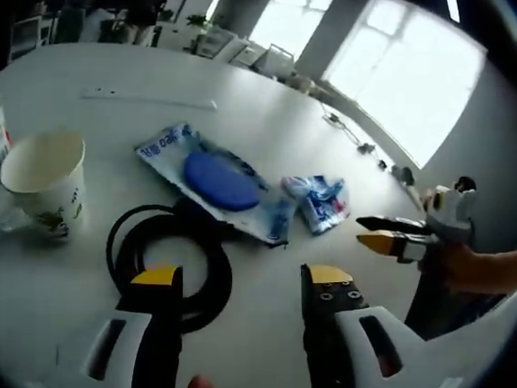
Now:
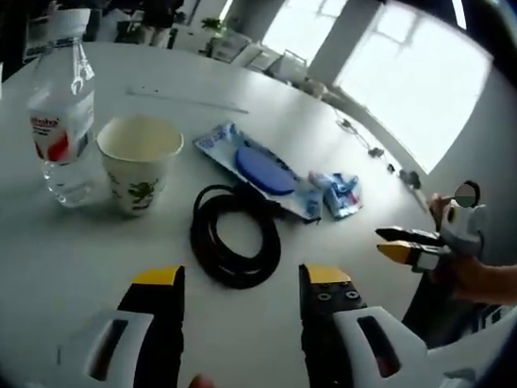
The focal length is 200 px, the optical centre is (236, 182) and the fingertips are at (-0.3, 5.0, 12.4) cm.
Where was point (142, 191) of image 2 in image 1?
[50, 220]
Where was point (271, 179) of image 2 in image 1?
[225, 192]
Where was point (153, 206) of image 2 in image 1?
[75, 232]
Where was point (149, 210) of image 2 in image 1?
[72, 236]
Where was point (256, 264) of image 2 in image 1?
[195, 305]
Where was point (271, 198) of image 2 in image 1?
[222, 218]
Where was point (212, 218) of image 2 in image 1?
[140, 247]
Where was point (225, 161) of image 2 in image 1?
[169, 172]
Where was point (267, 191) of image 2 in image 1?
[219, 207]
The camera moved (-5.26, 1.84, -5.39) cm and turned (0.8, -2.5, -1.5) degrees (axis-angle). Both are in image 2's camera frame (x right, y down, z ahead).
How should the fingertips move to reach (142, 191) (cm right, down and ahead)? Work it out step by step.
Same point in image 1: (50, 220)
Lens distortion: too large to triangulate
Depth ≈ 15.4 cm
Right of the camera ≈ -7.8 cm
Down from the camera ≈ 0.7 cm
Offset = (right, down, depth) - fingertips = (-7.8, 0.7, 15.4) - (-0.3, 5.0, 12.4) = (-7.5, -4.3, 3.0) cm
Would the fingertips close on that exact spot? no
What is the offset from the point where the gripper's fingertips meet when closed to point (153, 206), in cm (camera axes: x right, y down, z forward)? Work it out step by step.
Same point in image 1: (75, 232)
Lens distortion: too large to triangulate
Depth ≈ 19.0 cm
Right of the camera ≈ -8.4 cm
Down from the camera ≈ 2.4 cm
Offset = (right, down, depth) - fingertips = (-8.4, 2.4, 19.0) - (-0.3, 5.0, 12.4) = (-8.1, -2.6, 6.6) cm
Would the fingertips close on that exact spot? no
